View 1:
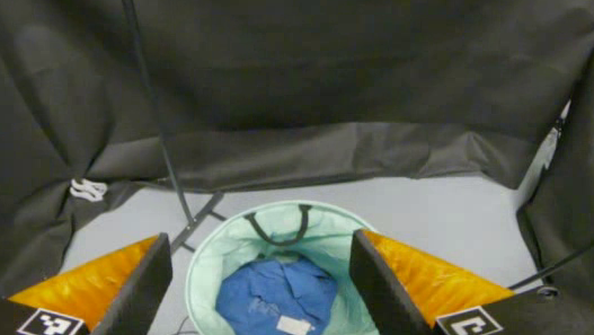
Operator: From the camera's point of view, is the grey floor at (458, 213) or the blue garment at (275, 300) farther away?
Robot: Farther: the grey floor
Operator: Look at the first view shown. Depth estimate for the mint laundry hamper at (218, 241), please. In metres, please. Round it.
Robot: It's about 0.66 m away.
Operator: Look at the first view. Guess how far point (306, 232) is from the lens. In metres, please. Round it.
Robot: Approximately 0.73 m.
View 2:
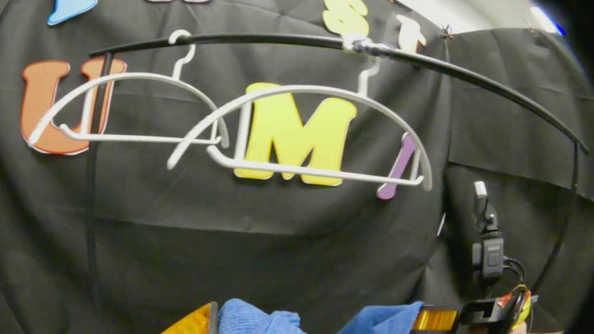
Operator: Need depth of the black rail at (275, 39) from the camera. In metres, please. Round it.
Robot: I'd estimate 0.28 m.
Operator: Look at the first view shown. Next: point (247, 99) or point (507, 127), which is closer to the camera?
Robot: Going with point (247, 99).
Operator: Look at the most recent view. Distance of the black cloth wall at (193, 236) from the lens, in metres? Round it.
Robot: Estimated at 0.63 m.
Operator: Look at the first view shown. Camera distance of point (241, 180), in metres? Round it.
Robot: About 1.16 m.
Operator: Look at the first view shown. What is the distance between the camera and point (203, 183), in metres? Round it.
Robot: 1.16 m, roughly.
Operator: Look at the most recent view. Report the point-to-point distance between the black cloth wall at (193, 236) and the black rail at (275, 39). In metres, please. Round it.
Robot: 0.58 m or so.
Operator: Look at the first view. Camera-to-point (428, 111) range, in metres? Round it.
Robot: It's roughly 1.04 m from the lens.
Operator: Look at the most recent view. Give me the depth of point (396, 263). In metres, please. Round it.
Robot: It's about 0.96 m away.
